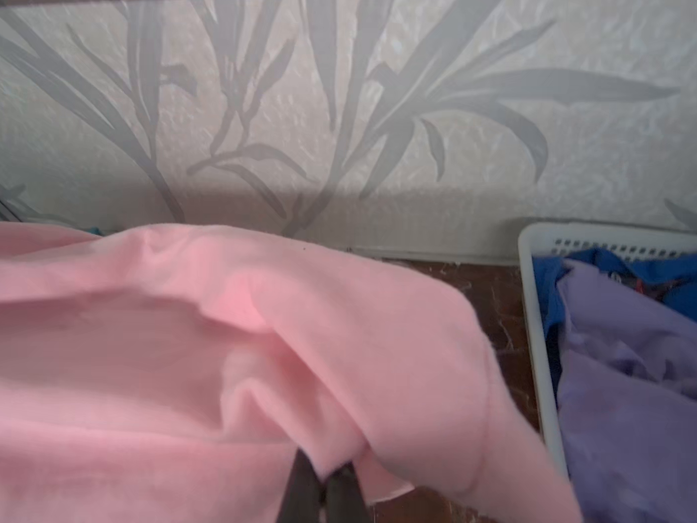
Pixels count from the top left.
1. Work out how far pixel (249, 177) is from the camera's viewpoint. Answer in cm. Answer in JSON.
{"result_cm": 51.8}
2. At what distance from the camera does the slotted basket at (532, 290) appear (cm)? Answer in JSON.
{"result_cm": 40.7}
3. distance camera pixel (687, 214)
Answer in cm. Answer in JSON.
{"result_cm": 49.5}
